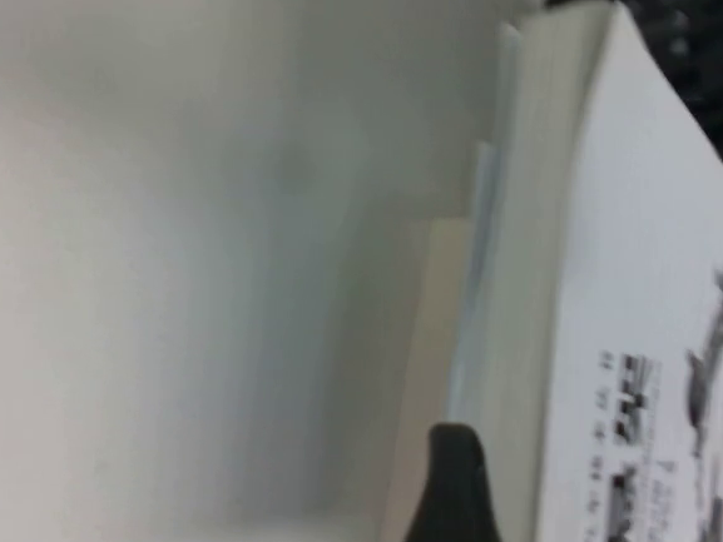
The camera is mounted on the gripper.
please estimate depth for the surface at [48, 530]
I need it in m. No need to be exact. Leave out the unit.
0.16
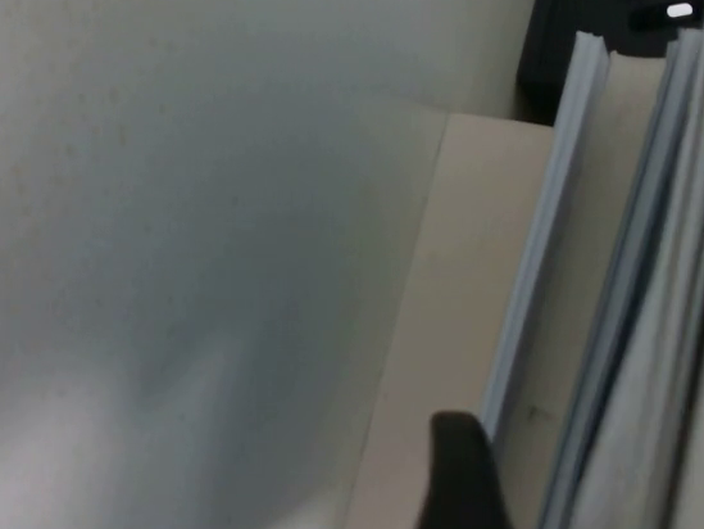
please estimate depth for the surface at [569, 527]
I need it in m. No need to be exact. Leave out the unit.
0.16
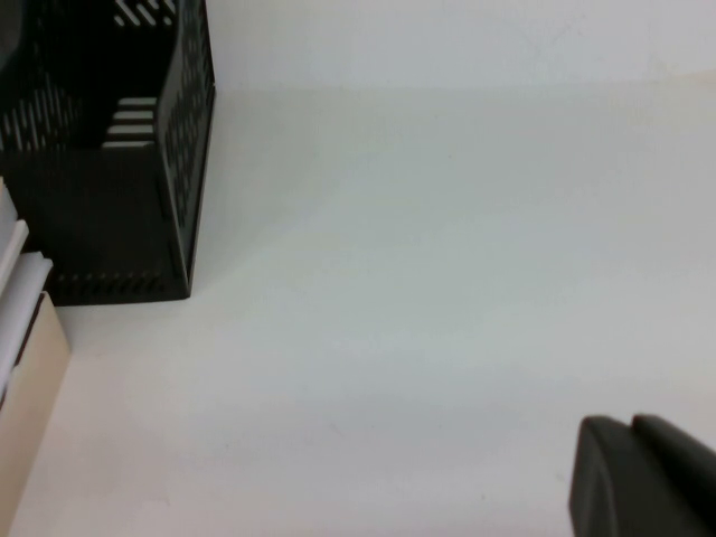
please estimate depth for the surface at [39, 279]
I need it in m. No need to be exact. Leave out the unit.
0.32
